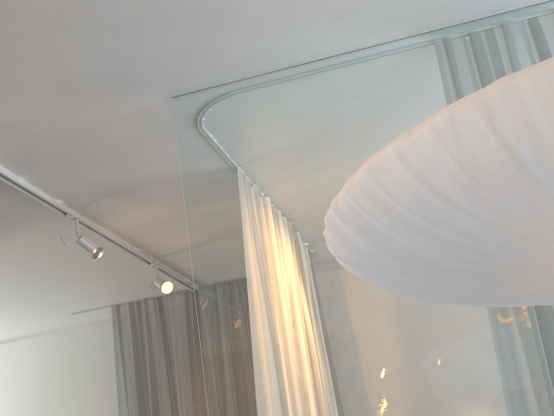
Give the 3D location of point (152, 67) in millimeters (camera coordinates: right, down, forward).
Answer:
(-494, -559, 3346)

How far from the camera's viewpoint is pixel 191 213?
3.41 m

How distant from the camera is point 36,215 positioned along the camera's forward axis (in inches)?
183

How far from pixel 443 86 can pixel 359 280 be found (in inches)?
33.2

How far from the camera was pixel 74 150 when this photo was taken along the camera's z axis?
13.0 ft

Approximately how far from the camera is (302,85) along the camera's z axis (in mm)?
3448

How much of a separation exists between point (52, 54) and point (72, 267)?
2663mm

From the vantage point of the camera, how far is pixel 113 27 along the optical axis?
120 inches

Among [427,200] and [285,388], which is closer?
[427,200]

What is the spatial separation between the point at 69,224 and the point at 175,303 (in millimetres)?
1810

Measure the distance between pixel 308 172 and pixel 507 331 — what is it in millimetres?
992

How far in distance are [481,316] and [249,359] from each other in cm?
88

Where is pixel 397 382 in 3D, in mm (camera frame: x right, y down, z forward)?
(438, 635, 2984)

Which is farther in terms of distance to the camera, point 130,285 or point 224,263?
point 130,285

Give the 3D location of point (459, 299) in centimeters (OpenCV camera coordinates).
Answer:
(45, 22, 201)

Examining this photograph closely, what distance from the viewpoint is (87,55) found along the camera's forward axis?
3.21 metres

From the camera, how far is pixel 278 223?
10.8ft

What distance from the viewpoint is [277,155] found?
3.38 metres

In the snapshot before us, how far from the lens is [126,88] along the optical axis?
348 centimetres

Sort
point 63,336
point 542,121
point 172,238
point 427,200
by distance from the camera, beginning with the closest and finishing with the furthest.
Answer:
point 542,121
point 427,200
point 172,238
point 63,336

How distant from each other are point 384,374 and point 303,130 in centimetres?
103

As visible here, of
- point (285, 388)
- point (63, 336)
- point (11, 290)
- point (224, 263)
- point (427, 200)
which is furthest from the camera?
point (63, 336)

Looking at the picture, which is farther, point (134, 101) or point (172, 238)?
point (172, 238)
